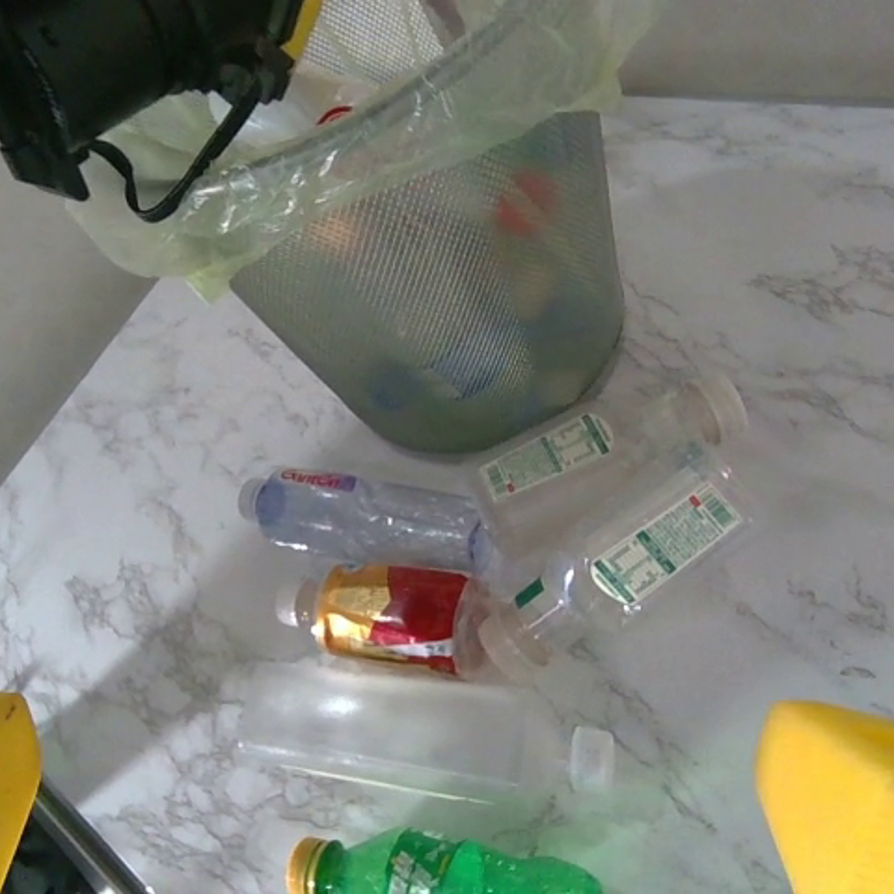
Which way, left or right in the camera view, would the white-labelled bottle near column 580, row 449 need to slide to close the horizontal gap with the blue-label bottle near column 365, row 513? left
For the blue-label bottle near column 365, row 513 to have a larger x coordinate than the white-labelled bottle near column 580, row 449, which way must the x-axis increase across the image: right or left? left
